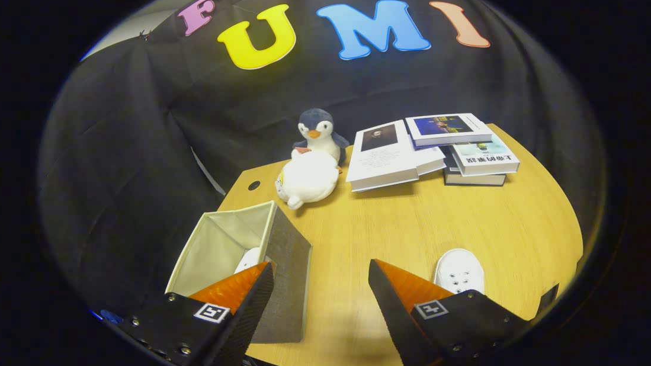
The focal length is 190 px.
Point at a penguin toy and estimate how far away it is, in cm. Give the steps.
Pixel: (323, 141)
Opposite edges: (300, 131), (349, 143)
Apparent size = √((349 − 300)² + (143 − 131)²) = 50 px
True size ≈ 15.1 cm
Distance from the camera = focal length × true size / apparent size = 190 × 15.1 / 50 = 57.4 cm
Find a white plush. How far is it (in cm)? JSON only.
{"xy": [307, 177], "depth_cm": 48.5}
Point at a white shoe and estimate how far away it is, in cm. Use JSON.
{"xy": [458, 277], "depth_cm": 21.4}
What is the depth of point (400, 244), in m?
0.34
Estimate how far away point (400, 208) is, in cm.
40.7
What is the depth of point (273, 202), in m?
0.30
